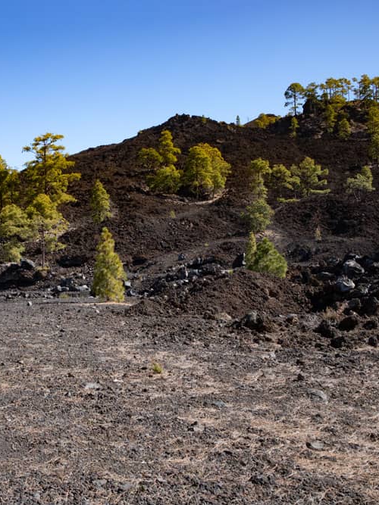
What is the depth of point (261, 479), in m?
4.61
